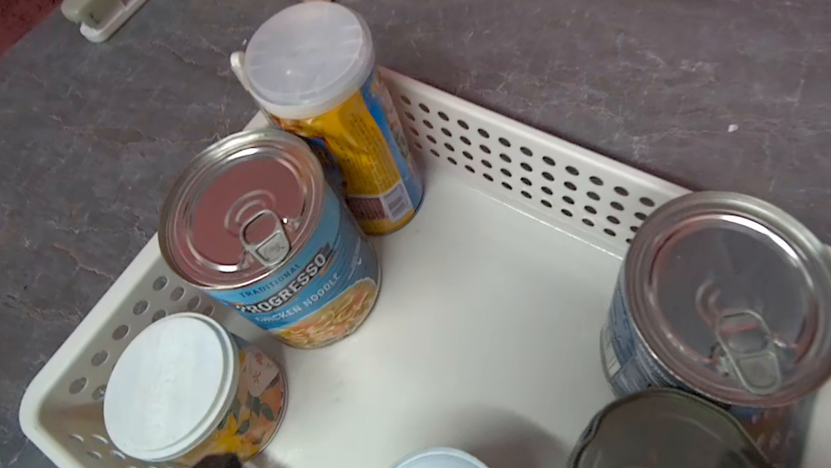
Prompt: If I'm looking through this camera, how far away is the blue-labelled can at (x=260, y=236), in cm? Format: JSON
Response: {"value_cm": 25.2}

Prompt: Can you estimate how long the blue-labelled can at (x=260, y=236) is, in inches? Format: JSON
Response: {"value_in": 5.1}

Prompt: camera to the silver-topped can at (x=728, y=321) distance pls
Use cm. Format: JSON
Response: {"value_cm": 20.7}

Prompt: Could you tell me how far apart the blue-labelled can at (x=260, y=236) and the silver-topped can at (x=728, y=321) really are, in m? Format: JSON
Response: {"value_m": 0.216}

